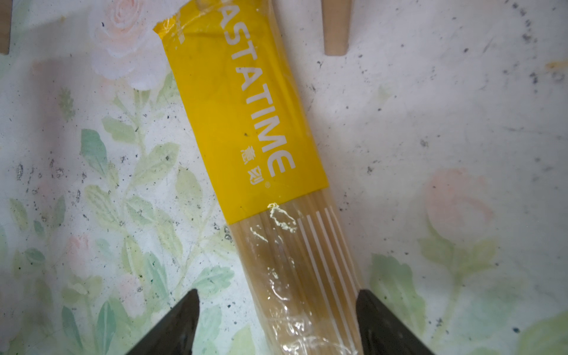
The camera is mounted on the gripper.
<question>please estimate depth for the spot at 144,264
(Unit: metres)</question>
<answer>around 0.19 m</answer>
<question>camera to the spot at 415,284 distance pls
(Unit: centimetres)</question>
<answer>around 13 cm</answer>
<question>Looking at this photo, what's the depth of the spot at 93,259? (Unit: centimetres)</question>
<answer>around 20 cm</answer>
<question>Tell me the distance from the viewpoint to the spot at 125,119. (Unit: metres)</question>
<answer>around 0.19 m</answer>
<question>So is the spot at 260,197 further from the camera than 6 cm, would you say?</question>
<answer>yes</answer>
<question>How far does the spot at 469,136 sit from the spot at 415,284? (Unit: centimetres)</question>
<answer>around 9 cm</answer>
